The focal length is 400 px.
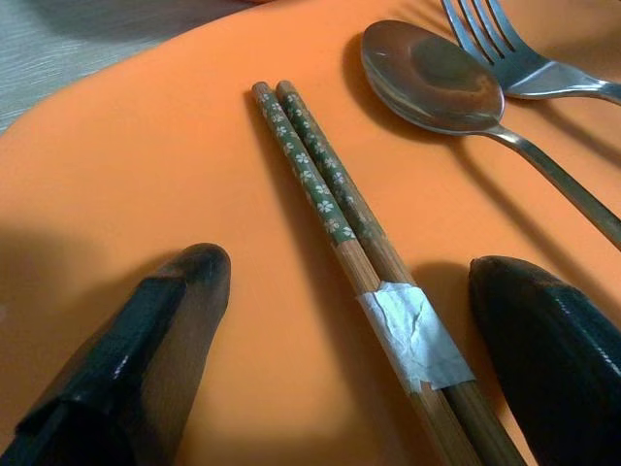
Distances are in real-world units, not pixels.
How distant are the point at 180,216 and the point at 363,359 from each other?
61 millimetres

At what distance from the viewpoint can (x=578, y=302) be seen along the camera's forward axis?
0.224 ft

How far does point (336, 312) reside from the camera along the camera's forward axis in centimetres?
9.8

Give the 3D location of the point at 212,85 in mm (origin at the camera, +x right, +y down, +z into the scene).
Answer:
(-34, -51, 134)

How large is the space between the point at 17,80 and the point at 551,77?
19.5cm

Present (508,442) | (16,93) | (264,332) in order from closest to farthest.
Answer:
(508,442) → (264,332) → (16,93)

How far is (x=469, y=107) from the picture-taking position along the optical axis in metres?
0.126

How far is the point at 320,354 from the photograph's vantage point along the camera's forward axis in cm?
9.3

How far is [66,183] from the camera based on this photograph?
110 millimetres

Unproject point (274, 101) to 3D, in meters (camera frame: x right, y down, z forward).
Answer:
(-0.013, -0.043, 0.126)

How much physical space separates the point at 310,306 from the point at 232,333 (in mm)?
20

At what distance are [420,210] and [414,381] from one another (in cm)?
5.2

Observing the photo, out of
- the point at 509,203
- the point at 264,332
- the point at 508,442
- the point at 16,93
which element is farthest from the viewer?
the point at 16,93

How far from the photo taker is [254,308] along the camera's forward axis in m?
0.099

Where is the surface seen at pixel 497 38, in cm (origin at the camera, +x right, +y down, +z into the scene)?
(6.8, -7.3, 14.4)

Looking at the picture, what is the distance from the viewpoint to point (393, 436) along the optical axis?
0.081m

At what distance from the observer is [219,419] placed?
0.272ft

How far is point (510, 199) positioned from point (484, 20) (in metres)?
0.078

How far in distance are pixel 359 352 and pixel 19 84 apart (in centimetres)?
15.7

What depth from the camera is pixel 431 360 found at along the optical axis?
8.0cm

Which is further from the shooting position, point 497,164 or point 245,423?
point 497,164

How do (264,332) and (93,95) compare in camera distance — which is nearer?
(264,332)

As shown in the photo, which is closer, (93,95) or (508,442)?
(508,442)
